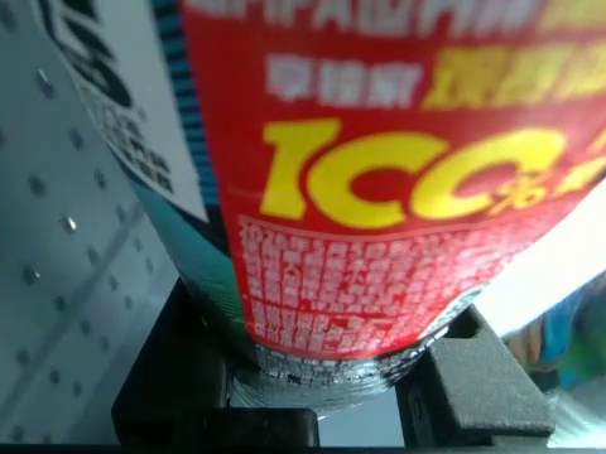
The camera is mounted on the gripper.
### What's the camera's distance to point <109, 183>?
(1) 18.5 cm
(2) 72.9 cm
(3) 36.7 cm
1

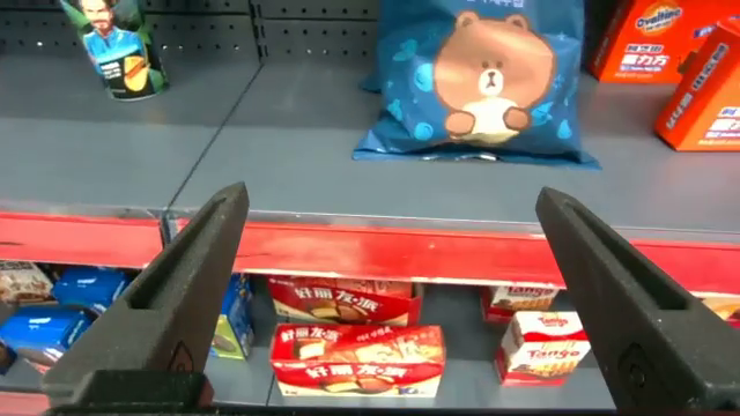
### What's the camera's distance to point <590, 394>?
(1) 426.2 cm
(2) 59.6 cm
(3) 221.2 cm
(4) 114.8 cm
2

